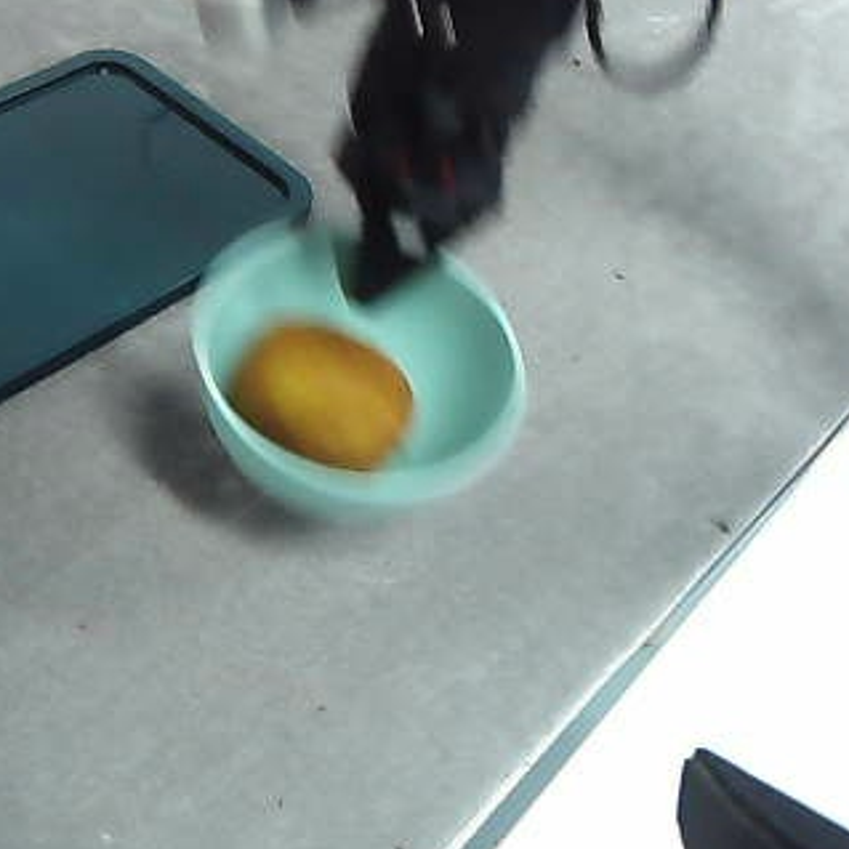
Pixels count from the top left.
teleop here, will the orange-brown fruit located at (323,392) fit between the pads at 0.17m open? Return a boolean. True
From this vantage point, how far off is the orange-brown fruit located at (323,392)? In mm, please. 458
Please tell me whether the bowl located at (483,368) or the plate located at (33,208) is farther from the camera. plate
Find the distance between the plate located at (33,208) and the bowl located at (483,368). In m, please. 0.234
